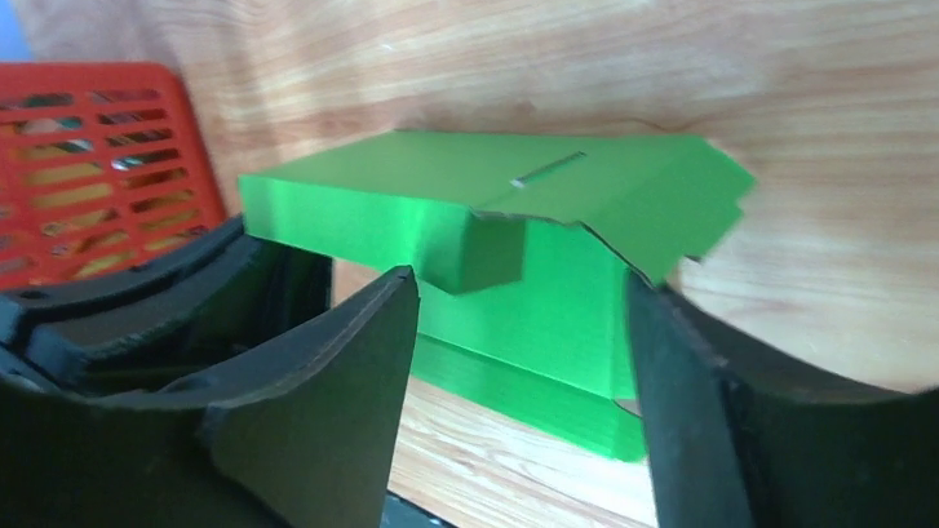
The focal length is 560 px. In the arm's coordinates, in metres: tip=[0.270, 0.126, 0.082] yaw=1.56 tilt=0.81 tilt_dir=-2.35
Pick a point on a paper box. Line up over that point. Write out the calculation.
Paper box: at (548, 195)
Spot straight below the gripper: (626, 208)
Error right in the image ≈ 0.010 m (as if seen from straight overhead; perspective puts the point's pixel left of the landing spot)
Error up in the image ≈ 0.024 m
Image right, in the arm's axes = (cos(yaw), sin(yaw)) = (cos(1.56), sin(1.56)) = (0.011, 1.000)
Image up, in the arm's axes = (-sin(yaw), cos(yaw)) = (-1.000, 0.011)
Move = error right × image right + error up × image up = 0.010 × (0.011, 1.000) + 0.024 × (-1.000, 0.011) = (-0.024, 0.010) m
New position = tip + move = (0.270, 0.126) + (-0.024, 0.010) = (0.246, 0.136) m
Distance to move = √((-0.024)² + 0.010²) = 0.026 m
Lined up before the move (within 0.02 m)? 0.026 ≥ 0.02, so no
